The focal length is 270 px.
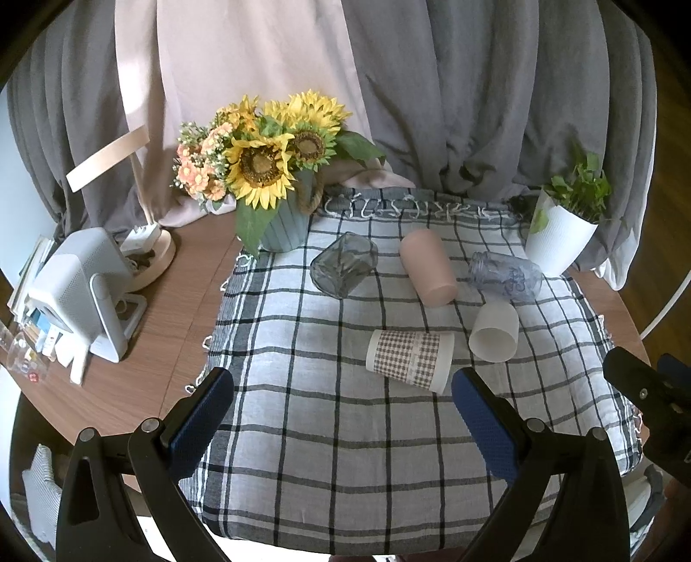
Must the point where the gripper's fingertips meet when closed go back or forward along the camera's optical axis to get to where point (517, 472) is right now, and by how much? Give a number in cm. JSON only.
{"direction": "back", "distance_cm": 8.2}

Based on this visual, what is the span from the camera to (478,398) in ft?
0.269

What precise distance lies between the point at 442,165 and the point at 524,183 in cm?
25.1

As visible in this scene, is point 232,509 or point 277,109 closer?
point 232,509

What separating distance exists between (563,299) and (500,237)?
20.0 centimetres

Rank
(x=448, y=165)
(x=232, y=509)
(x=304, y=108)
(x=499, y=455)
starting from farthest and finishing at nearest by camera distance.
(x=448, y=165)
(x=304, y=108)
(x=232, y=509)
(x=499, y=455)

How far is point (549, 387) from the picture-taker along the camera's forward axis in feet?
0.923

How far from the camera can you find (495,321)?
292 mm

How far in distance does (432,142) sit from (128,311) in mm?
670

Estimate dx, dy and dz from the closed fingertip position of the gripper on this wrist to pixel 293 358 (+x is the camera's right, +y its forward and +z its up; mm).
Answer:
(-62, 204, -49)

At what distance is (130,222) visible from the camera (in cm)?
55.7

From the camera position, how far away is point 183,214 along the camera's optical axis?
56.6cm

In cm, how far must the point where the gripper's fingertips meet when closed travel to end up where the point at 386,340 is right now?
16.9

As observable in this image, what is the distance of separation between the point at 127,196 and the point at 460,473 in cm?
96.2

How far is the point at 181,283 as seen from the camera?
0.437 m

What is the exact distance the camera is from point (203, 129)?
0.272m

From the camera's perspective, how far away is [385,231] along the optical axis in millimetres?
511

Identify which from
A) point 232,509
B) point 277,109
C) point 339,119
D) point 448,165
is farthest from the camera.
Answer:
point 448,165

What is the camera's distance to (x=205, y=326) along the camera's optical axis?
37.3 cm

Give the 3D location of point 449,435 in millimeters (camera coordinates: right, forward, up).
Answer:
(125, 261, -165)

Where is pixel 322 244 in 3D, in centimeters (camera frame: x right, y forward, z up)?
(-3.7, 48.5, 9.2)

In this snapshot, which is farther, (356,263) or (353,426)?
(356,263)

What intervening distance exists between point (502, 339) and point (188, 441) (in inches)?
13.37

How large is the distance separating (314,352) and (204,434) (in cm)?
26.5

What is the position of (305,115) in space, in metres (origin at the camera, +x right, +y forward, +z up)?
(-0.054, 0.324, 0.262)

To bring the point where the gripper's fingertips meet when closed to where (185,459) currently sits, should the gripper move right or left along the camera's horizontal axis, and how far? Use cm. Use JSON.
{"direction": "left", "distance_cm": 5.0}
